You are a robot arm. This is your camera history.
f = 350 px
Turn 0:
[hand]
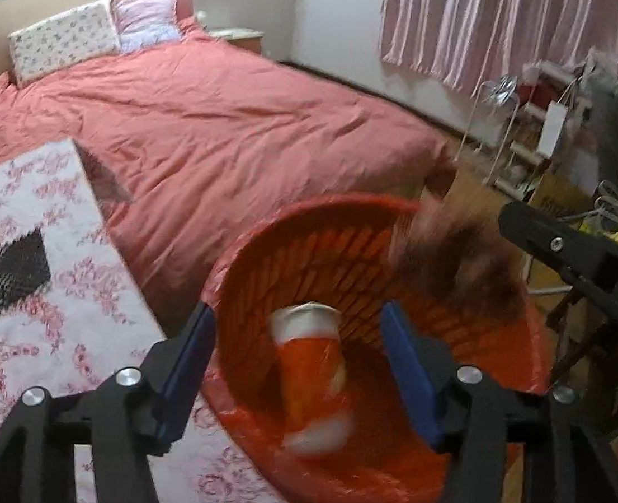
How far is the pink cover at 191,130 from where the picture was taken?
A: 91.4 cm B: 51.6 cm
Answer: A
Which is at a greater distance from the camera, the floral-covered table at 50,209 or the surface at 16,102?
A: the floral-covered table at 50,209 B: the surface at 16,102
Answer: B
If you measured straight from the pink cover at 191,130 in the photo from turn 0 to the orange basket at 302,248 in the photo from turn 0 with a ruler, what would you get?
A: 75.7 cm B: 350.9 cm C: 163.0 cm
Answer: A
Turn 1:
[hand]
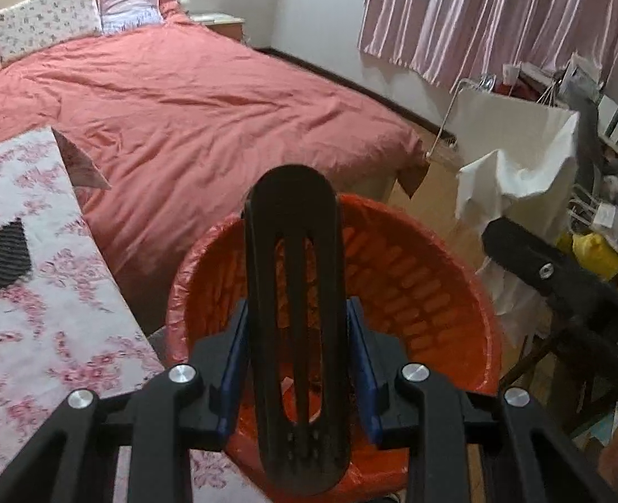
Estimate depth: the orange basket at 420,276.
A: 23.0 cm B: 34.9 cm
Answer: B
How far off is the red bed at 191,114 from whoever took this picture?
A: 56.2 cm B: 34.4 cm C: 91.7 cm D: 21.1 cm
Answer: C
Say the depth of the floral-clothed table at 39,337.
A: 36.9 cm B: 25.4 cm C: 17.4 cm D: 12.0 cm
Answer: C
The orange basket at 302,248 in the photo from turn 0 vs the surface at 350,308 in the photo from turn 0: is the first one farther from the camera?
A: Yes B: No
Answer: B
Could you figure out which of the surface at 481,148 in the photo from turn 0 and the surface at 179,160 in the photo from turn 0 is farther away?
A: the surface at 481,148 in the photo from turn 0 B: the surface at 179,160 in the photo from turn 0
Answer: A
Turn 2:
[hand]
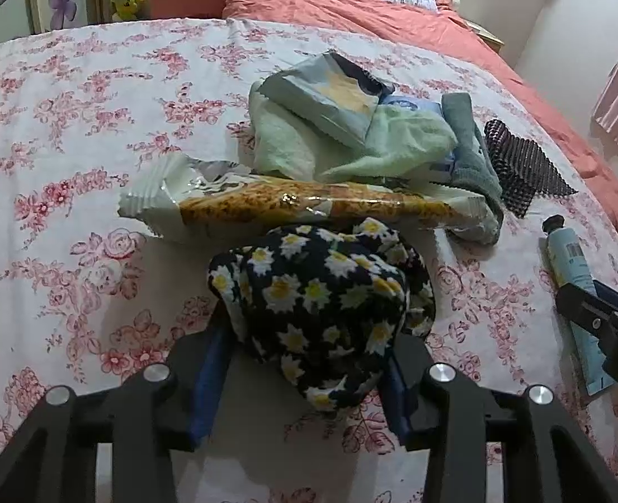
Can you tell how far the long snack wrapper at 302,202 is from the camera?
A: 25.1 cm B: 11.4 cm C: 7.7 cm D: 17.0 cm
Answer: B
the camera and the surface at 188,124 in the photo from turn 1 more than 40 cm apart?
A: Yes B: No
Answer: A
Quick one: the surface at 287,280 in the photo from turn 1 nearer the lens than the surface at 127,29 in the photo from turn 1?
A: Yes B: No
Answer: A
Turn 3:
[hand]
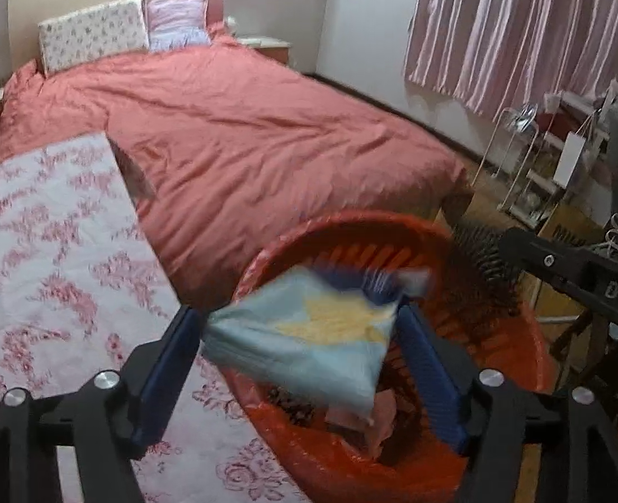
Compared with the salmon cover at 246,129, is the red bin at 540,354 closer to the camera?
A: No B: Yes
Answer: B
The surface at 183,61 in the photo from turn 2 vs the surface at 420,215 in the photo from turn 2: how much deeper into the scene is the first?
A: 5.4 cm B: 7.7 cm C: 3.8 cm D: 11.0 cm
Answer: D
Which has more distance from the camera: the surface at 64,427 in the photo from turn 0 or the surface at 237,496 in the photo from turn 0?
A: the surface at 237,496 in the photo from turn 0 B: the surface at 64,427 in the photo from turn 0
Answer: A
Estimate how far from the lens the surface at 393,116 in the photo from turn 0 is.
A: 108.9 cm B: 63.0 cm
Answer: A
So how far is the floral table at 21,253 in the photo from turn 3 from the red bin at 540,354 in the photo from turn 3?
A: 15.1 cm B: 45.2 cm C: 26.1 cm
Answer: B
